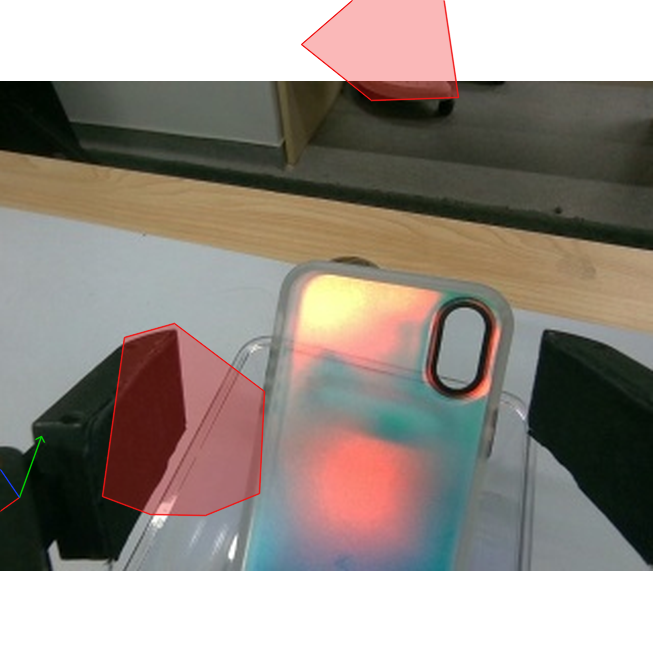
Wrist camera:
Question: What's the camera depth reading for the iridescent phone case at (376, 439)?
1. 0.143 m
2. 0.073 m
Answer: 1. 0.143 m

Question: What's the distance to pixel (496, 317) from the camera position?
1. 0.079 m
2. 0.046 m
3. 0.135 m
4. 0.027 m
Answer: 3. 0.135 m

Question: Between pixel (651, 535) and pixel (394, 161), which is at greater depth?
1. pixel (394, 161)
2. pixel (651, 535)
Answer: 1. pixel (394, 161)

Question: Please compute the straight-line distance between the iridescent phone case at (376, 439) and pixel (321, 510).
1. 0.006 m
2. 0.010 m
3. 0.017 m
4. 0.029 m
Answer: 4. 0.029 m

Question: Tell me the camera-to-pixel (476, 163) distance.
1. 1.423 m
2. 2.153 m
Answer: 1. 1.423 m

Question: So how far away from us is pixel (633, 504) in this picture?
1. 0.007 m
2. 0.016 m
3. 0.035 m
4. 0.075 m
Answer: 4. 0.075 m

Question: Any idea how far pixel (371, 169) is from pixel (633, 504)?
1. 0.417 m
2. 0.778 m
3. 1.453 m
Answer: 3. 1.453 m

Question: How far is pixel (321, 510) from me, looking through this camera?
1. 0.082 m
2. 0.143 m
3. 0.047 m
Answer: 2. 0.143 m

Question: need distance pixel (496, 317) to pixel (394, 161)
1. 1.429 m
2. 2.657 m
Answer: 1. 1.429 m

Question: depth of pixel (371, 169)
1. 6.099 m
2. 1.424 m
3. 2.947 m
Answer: 2. 1.424 m

